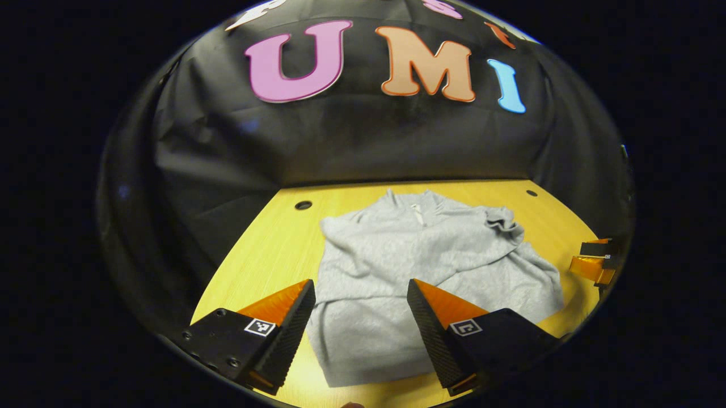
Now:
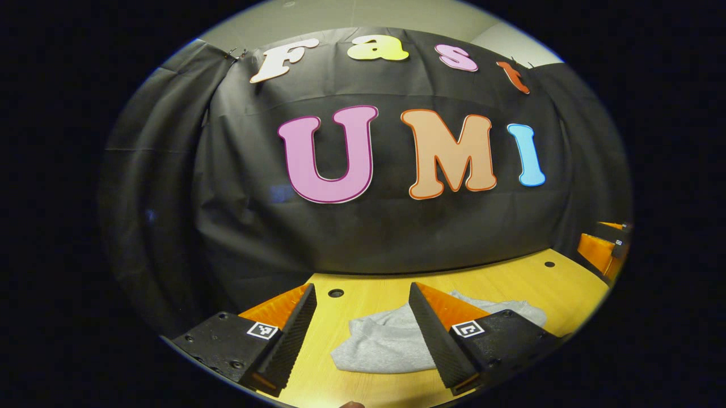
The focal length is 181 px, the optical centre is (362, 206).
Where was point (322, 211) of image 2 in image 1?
[286, 111]
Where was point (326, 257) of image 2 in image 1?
[292, 164]
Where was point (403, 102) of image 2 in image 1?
[380, 24]
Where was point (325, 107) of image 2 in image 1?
[298, 27]
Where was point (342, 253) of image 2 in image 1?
[309, 154]
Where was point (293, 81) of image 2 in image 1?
[268, 17]
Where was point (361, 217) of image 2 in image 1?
[327, 114]
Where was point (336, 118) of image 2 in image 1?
[307, 31]
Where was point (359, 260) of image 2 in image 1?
[326, 161]
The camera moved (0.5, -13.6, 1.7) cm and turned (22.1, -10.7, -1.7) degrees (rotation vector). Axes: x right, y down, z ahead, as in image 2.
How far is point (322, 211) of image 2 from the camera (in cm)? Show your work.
Match in image 1: (286, 111)
Lens distortion: too large to triangulate
Depth by eye ~ 50.0 cm
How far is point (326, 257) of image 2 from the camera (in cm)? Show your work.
Match in image 1: (292, 164)
Lens distortion: too large to triangulate
Depth by eye ~ 54.6 cm
